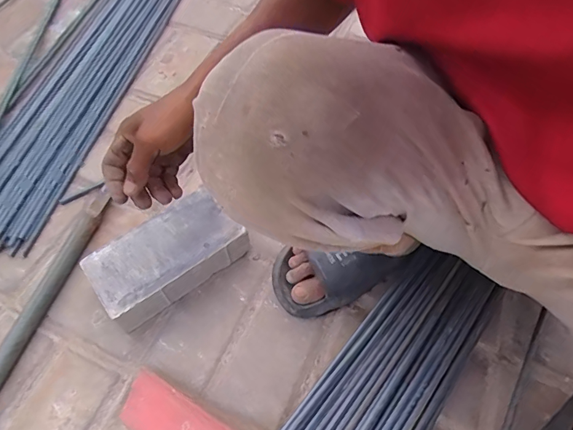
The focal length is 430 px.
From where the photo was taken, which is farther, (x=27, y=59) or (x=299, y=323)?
(x=27, y=59)

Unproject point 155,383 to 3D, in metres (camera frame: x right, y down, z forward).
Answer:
(-0.153, 0.196, 0.498)

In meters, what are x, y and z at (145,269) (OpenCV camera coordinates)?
(-0.184, 0.072, 0.557)

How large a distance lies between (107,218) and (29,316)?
0.555 feet

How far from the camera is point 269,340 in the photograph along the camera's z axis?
56.3 centimetres

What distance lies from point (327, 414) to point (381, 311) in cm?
13.8

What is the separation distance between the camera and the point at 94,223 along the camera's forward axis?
644mm

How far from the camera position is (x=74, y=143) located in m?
0.74

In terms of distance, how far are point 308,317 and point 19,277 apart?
0.42 m

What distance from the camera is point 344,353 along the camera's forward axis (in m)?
0.50

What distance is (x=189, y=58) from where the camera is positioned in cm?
86.7

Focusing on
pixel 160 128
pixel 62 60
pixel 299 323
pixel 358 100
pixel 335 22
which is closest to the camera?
pixel 358 100

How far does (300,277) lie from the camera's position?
0.58 m

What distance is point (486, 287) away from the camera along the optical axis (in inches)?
21.61

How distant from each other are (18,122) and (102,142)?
6.31 inches

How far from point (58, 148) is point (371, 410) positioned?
0.64m

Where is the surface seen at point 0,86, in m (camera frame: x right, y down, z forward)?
(-0.580, -0.262, 0.866)

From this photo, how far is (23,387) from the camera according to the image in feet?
1.77

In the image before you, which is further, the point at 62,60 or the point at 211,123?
the point at 62,60

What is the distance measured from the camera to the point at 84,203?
68.0 centimetres

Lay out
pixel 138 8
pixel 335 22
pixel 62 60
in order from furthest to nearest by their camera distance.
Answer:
pixel 138 8
pixel 62 60
pixel 335 22

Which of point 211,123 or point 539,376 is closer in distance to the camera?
point 211,123

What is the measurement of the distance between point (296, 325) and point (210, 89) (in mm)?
405
